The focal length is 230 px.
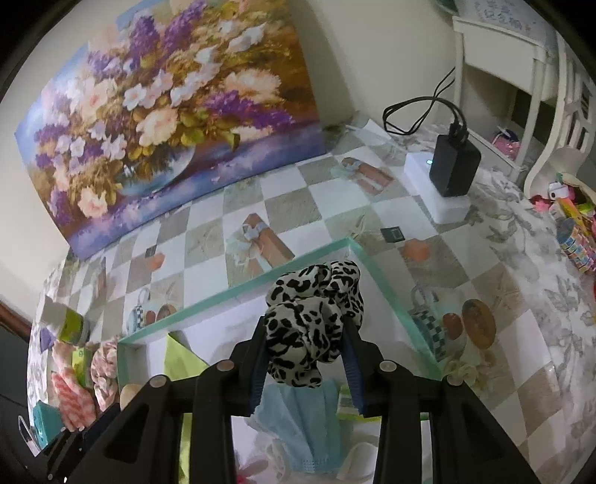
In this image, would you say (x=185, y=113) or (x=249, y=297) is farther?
(x=185, y=113)

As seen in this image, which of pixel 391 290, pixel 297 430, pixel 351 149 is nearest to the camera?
pixel 297 430

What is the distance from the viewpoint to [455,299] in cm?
18.9

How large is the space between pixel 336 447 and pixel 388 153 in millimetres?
388

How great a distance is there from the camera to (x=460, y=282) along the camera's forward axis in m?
0.197

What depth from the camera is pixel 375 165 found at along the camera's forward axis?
0.308m

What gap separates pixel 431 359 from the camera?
0.147 metres

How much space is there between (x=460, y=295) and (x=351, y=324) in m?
0.160

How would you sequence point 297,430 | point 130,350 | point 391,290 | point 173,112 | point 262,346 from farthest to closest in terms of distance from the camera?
point 173,112 > point 130,350 > point 391,290 > point 297,430 > point 262,346

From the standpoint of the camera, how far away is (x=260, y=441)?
0.151 meters

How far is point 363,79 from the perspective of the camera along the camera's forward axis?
32.8cm

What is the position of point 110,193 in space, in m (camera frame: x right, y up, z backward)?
(-0.348, 0.125, -0.295)

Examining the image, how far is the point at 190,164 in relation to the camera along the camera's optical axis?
311mm

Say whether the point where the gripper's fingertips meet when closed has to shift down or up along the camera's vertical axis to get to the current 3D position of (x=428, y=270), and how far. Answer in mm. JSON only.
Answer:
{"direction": "up", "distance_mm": 28}

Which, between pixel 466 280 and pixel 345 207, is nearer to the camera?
pixel 466 280

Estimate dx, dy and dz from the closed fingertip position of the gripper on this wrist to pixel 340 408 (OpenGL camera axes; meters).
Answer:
(0.027, -0.069, -0.010)

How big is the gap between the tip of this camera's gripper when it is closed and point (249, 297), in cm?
10.6

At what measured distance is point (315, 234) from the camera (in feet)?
0.841

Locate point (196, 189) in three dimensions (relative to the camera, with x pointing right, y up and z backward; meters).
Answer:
(-0.176, 0.122, -0.342)

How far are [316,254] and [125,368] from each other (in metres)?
0.260

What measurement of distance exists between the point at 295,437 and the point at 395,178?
1.061 feet

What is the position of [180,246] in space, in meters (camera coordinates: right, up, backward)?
(-0.172, 0.022, -0.293)

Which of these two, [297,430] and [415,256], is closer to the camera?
[297,430]

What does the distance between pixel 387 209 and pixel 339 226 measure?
65 millimetres

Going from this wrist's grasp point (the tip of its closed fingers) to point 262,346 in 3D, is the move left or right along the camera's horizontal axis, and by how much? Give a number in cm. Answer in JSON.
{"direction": "left", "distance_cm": 1.8}

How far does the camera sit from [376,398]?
0.205 ft

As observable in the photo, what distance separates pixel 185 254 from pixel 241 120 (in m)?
0.212
